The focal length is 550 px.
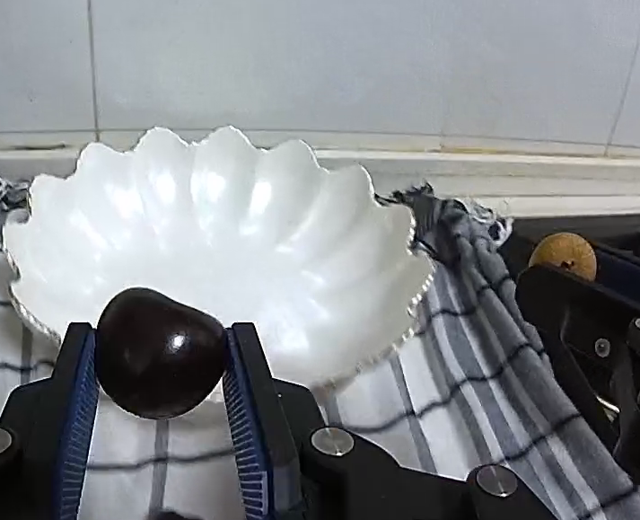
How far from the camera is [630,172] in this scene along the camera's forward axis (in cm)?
63.9

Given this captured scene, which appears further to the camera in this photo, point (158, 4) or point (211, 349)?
point (158, 4)

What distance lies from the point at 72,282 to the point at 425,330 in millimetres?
258

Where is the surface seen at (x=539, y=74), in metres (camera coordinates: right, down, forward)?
(0.244, -0.183, 0.534)

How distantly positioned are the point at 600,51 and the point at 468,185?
8.76 inches

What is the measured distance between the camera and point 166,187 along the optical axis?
17.52 inches

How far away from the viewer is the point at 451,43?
1.603 ft

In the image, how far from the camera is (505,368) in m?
0.369

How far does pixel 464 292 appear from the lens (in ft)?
1.437

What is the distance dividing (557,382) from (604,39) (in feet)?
1.308

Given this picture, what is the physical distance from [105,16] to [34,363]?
0.281m

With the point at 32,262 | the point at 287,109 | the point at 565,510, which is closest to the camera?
the point at 565,510

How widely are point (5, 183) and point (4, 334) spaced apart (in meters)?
0.157

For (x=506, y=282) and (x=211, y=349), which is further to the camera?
(x=506, y=282)

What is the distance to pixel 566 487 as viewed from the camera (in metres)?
0.300

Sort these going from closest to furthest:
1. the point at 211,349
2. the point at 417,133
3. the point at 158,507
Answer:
the point at 211,349
the point at 158,507
the point at 417,133

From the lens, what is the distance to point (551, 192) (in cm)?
61.5

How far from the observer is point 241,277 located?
1.363 feet

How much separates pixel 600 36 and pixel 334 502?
613mm

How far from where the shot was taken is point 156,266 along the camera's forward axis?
407 millimetres

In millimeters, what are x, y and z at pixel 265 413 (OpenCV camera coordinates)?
(-8, 25, 89)

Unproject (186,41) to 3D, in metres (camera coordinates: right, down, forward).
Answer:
(-0.107, -0.183, 0.427)

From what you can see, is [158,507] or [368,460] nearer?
[368,460]
